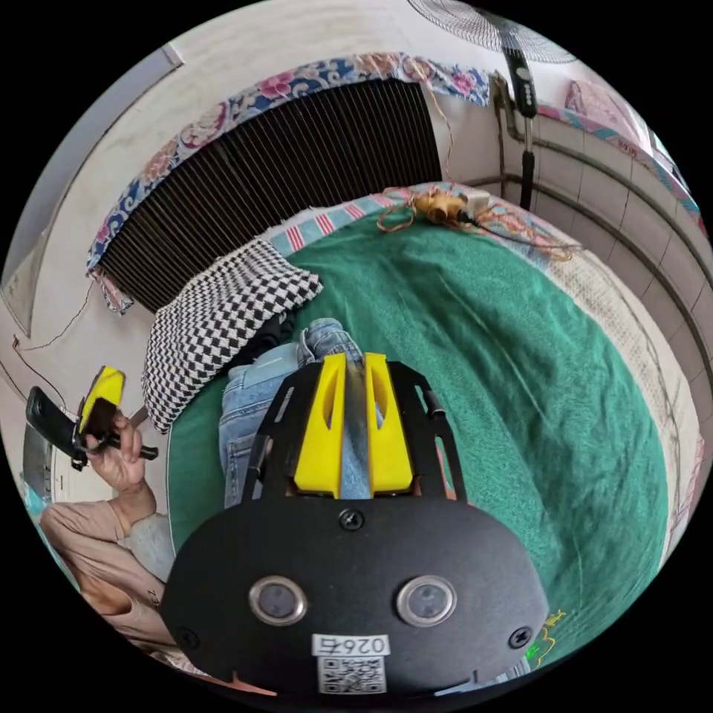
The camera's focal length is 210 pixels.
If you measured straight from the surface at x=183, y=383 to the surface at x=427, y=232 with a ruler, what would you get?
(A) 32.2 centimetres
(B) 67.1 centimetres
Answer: (B) 67.1 centimetres
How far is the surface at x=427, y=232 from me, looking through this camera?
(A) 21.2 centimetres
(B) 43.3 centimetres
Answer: (B) 43.3 centimetres
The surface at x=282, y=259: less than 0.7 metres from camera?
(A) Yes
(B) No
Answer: (A) Yes
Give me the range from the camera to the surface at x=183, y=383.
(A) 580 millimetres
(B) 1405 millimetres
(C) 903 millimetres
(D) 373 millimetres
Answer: (D) 373 millimetres
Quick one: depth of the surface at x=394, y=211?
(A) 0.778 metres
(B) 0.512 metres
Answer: (B) 0.512 metres
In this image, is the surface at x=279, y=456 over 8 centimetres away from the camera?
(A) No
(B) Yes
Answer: (A) No
